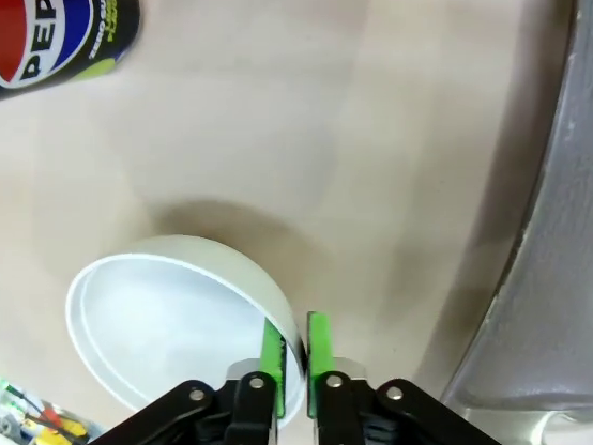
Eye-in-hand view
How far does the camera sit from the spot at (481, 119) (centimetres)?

About 13.8 centimetres

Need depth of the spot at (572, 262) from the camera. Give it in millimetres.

About 156 millimetres

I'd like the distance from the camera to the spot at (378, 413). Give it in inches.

About 3.7 inches

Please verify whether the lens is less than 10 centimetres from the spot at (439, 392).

Nope

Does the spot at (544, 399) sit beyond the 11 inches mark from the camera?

Nope

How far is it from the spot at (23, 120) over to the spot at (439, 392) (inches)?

About 11.0 inches

